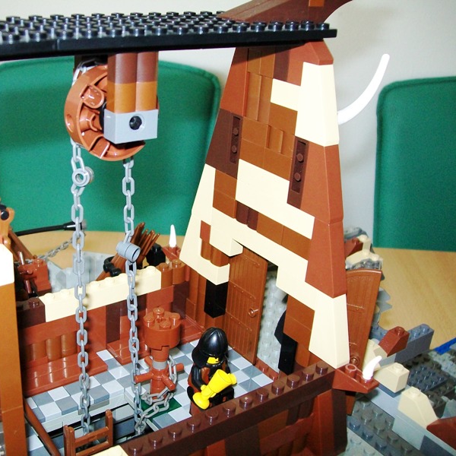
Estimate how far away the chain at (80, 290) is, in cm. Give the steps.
Edge pixels: (80, 147), (80, 416)
Physical size ~ 10.4 cm
Apparent size = 416 - 147 = 269 px
Focal length ~ 630 px
Depth = focal length * physical size / apparent size = 630 * 10.4 / 269 = 24.4 cm
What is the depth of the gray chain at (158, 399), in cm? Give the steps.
Edge pixels: (177, 371), (134, 429)
Physical size ~ 3.2 cm
Apparent size = sqrt((177 - 134)**2 + (429 - 371)**2) = 72 px
Depth = focal length * physical size / apparent size = 630 * 3.2 / 72 = 28.0 cm
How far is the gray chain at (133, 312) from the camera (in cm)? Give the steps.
Edge pixels: (126, 159), (136, 434)
Physical size ~ 11.3 cm
Apparent size = sqrt((136 - 126)**2 + (434 - 159)**2) = 275 px
Depth = focal length * physical size / apparent size = 630 * 11.3 / 275 = 25.9 cm
